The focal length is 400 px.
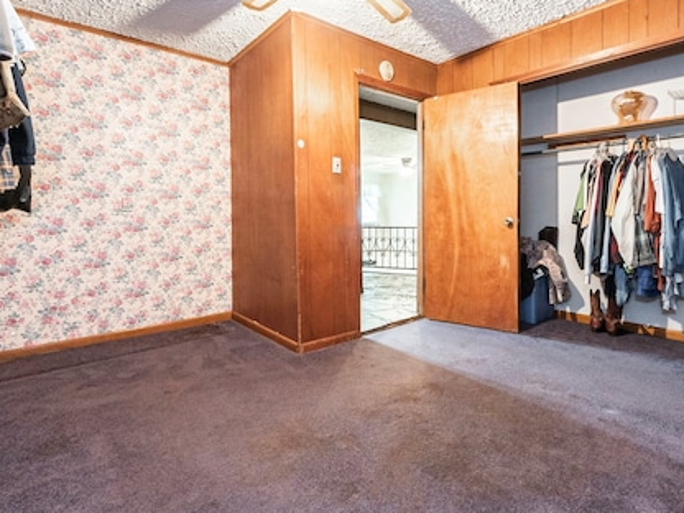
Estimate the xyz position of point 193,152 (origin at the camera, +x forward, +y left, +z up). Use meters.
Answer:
(3.32, 1.23, 0.88)

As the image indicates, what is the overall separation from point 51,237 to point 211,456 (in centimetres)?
209

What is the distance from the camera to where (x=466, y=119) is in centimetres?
315

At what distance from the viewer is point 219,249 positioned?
355 cm

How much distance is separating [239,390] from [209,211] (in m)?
1.78

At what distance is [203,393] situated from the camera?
2.17 meters

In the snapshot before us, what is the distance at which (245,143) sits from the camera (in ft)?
10.6

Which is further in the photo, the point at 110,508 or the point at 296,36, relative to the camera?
the point at 296,36

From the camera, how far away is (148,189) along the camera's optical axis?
124 inches

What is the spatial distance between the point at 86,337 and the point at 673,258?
401cm

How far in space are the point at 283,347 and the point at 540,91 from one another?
120 inches

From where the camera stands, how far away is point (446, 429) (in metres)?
1.75

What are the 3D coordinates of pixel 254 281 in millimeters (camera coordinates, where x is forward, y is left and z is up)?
(3268, 699, -190)

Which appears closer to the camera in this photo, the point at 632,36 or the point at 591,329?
the point at 632,36

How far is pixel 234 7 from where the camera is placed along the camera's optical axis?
8.18ft

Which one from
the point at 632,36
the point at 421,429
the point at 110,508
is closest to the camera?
the point at 110,508

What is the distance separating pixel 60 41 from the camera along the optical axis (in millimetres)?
2679

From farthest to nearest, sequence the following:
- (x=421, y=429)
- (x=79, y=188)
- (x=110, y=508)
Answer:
(x=79, y=188) → (x=421, y=429) → (x=110, y=508)

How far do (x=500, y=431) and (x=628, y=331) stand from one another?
2057 mm

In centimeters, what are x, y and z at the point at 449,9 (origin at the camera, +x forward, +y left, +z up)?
(249, -70, 161)

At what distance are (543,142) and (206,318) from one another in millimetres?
3215

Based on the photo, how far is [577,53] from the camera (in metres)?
2.60

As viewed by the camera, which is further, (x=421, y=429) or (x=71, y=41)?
(x=71, y=41)
